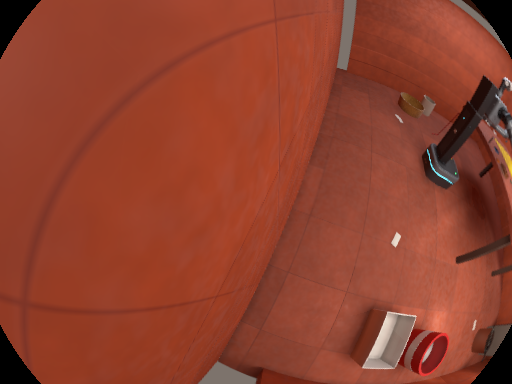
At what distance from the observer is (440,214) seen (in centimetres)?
104.6

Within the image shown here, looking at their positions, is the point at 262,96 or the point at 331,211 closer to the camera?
the point at 262,96

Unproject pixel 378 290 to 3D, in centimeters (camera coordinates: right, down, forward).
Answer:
(89.3, 71.8, 90.1)

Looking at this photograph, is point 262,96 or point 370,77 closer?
point 262,96

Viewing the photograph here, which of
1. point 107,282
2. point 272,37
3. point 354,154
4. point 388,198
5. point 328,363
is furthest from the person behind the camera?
point 354,154

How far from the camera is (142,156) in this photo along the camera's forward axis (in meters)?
0.075

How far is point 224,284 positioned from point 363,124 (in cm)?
215.0

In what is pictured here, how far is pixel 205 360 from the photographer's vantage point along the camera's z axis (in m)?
0.403

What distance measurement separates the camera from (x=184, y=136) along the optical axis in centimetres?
9.9

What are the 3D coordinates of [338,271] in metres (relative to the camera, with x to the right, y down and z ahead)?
(0.574, 0.553, 1.028)

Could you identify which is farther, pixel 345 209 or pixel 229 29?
pixel 345 209

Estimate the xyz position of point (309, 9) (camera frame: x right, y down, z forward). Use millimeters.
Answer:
(110, -374, 201)

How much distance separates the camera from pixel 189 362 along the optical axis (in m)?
0.245

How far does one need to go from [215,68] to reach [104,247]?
0.423ft

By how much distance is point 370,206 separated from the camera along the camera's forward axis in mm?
1218

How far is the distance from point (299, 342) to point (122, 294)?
1.250 metres

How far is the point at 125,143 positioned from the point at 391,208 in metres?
1.670

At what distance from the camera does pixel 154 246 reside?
0.334 ft

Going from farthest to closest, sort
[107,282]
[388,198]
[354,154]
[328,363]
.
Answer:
[354,154], [388,198], [328,363], [107,282]

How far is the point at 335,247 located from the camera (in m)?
1.113

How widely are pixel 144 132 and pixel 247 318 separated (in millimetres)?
1236

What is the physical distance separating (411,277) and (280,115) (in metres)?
1.582

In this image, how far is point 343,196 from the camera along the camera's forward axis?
1.291 meters
